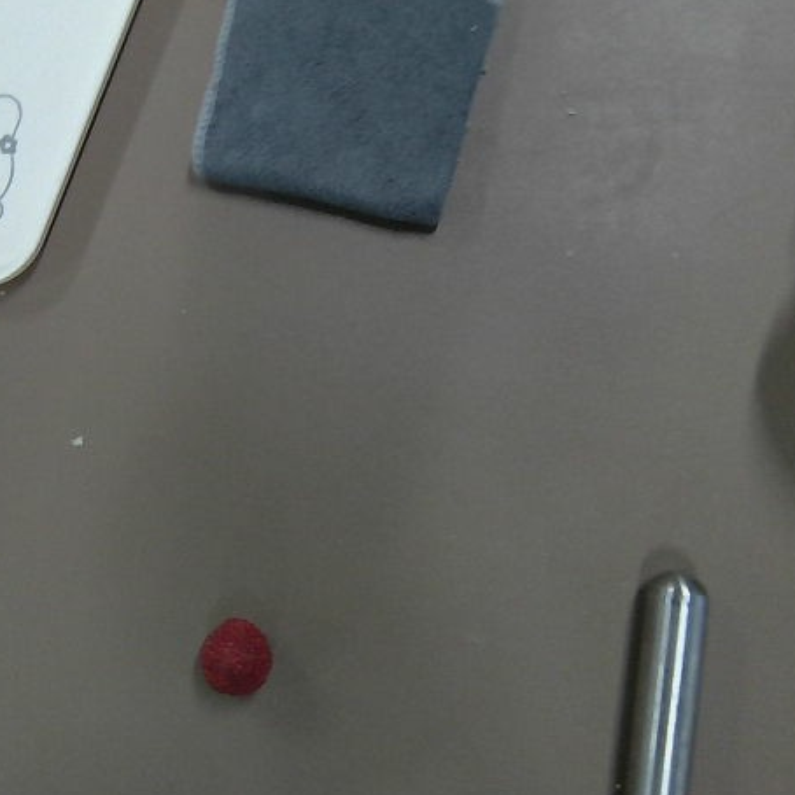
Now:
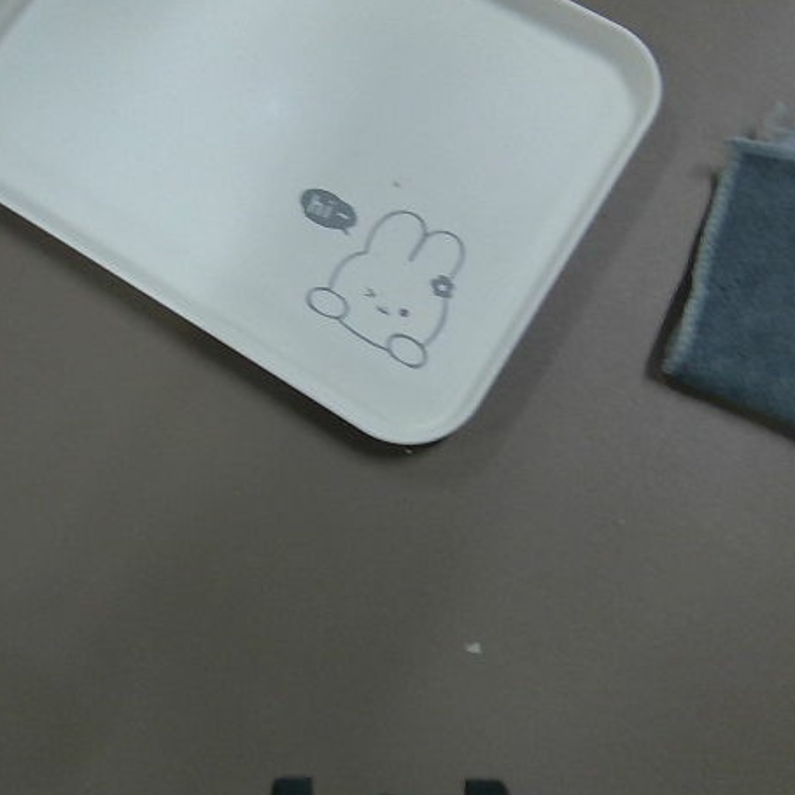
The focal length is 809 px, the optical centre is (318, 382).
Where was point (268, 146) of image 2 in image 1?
out of view
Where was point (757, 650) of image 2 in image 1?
[303, 392]
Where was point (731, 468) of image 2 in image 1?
[267, 246]
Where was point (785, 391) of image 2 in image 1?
[290, 168]
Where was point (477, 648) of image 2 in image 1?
[80, 441]
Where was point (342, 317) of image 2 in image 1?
out of view
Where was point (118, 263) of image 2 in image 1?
out of view
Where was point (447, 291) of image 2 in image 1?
[12, 147]
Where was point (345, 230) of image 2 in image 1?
out of view
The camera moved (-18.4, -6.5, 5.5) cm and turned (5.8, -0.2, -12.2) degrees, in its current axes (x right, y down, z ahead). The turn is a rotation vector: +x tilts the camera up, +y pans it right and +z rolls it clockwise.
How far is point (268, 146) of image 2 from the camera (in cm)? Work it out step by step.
In image 1: out of view, so can't triangulate
Depth by eye ~ 38.0 cm
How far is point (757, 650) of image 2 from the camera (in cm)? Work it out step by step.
In image 1: (303, 392)
Lens distortion: small
Corrected for the turn = (303, 392) rotated by (-5.8, 0.2, 12.2) degrees = (295, 471)
Shift in x = 295 - 757 = -462 px
Pixels from centre = 295 - 318 = -23 px
Depth = (focal length * move right - pixels from centre * move ahead) / shift = (809 * (-18.4) - (-23) * 5.5) / (-462) = (-14885.6 - (-126.5)) / (-462) = -14759.1 / (-462) = 31.9 cm
